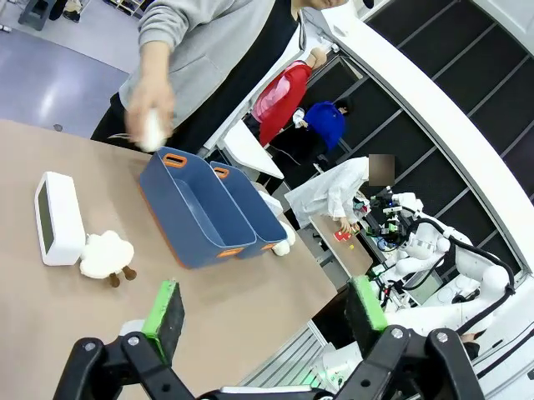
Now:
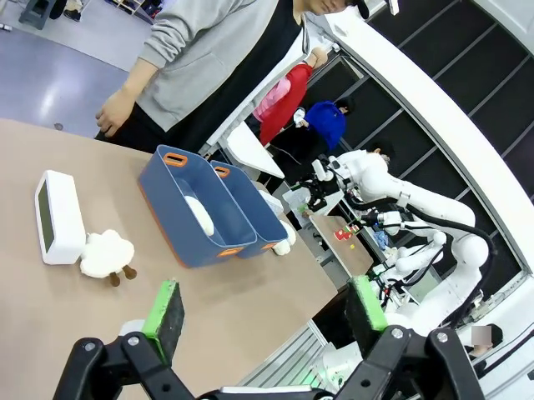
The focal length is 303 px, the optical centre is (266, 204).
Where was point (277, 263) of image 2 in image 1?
[277, 264]
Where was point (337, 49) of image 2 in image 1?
[336, 50]
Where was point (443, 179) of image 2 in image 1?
[442, 180]
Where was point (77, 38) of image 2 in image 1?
[76, 39]
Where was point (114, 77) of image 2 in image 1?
[113, 77]
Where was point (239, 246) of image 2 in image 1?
[238, 246]
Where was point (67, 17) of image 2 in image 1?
[66, 18]
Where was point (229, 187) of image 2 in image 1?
[229, 188]
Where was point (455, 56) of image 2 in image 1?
[454, 56]
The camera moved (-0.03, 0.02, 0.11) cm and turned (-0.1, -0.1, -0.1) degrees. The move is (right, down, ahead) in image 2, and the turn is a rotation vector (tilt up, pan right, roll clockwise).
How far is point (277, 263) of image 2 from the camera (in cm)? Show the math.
Match in image 1: (277, 264)
Lens distortion: small
Without the rotation = (277, 264) rotated by (0.1, 0.1, 0.1) degrees = (277, 263)
Shift in x = 277 - 277 = 0 px, too small to triangulate
Estimated depth ≈ 91.3 cm
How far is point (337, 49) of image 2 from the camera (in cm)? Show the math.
Match in image 1: (336, 50)
Lens distortion: too large to triangulate
Estimated depth ≈ 432.4 cm
